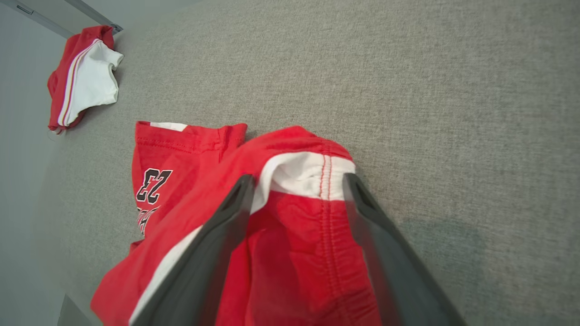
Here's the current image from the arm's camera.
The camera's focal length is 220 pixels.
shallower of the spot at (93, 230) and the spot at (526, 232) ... the spot at (526, 232)
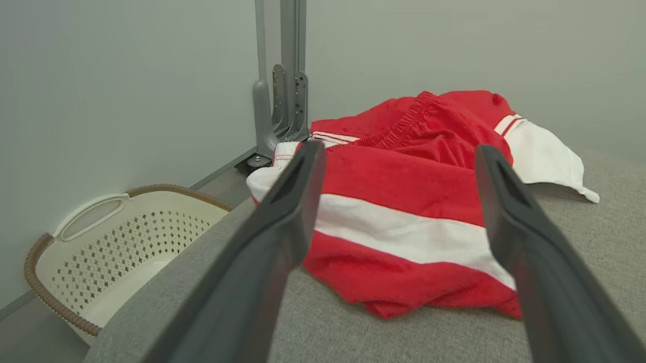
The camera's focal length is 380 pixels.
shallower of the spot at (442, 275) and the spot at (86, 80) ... the spot at (442, 275)
